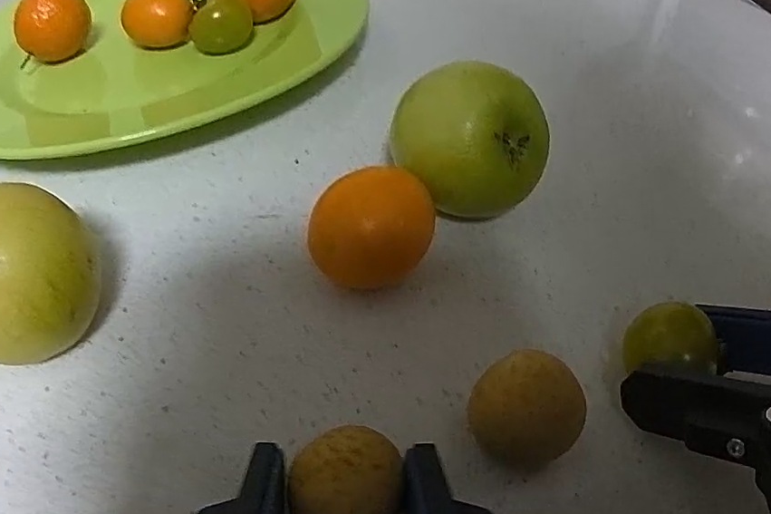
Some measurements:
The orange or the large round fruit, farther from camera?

Of the two, the orange and the large round fruit, the farther is the orange.

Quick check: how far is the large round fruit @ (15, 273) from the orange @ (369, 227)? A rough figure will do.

From the large round fruit to the orange it is 4 in.

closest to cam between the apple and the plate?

Of the apple and the plate, the camera is closer to the apple.

